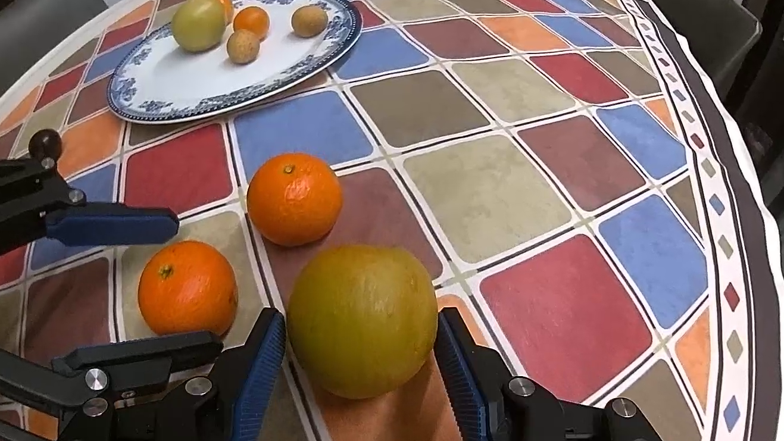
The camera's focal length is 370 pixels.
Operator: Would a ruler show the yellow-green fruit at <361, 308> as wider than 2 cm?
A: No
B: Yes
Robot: B: Yes
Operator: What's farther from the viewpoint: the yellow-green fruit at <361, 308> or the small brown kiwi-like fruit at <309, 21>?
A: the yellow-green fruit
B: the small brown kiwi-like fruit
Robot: B: the small brown kiwi-like fruit
